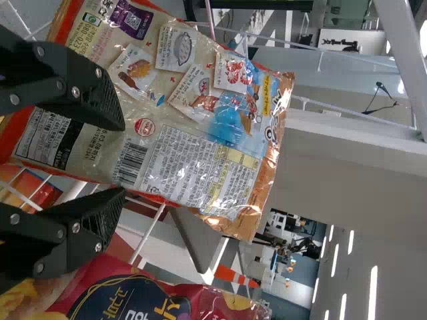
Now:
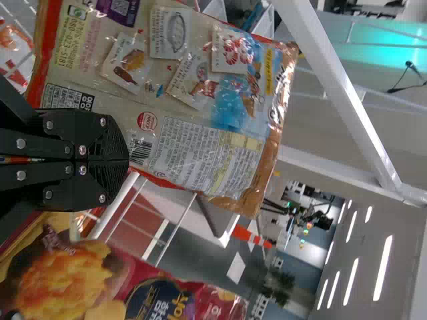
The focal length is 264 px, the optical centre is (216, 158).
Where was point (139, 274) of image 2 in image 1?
[97, 271]
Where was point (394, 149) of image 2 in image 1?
[375, 169]
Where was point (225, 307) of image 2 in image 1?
[237, 318]
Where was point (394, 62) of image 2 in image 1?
[362, 87]
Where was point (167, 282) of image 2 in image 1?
[146, 282]
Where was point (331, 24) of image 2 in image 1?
[302, 56]
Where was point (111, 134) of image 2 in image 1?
moved
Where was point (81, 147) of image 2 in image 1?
moved
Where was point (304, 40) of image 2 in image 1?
out of view
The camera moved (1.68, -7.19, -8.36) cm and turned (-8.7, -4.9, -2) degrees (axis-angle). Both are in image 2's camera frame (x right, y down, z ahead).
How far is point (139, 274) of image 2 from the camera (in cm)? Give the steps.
In image 1: (97, 271)
Lens distortion: small
With the camera's turn undone = (97, 271) rotated by (8.7, 4.9, 2) degrees = (125, 220)
Disparity in y = 220 - 274 = -54 px
Pixels from centre = 220 - 158 = 62 px
Depth = (focal length * move down - pixels from centre * move ahead) / disparity = (264 * (-7.19) - 62 * (-8.36)) / (-54) = (-1898.16 - (-518.32)) / (-54) = -1379.84 / (-54) = 25.6 cm
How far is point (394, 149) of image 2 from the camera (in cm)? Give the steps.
In image 1: (375, 169)
Lens distortion: small
With the camera's turn undone = (375, 169) rotated by (8.7, 4.9, 2) degrees = (408, 135)
Disparity in x = 408 - 394 = 14 px
Pixels from centre = 408 - 216 = 192 px
Depth = (focal length * move right - pixels from centre * move ahead) / disparity = (264 * 1.68 - 192 * (-8.36)) / 14 = (443.52 - (-1605.12)) / 14 = 2048.64 / 14 = 146.3 cm
